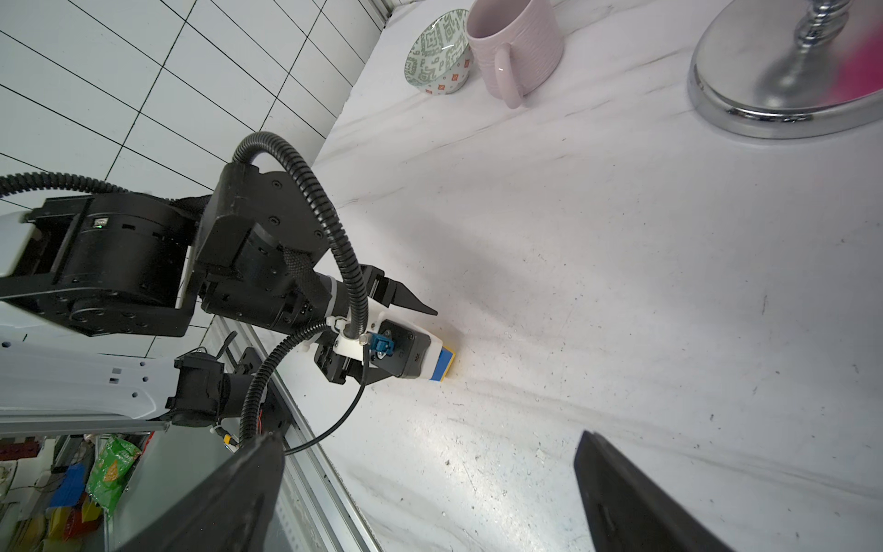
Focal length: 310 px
How far must the end effector move forward until its tips are level with the blue plug at pixel (382, 345)?
Close to 11.2 cm.
how much to nudge the hand left or right for the blue plug at pixel (382, 345)
I'd say 3.4 cm to the left.
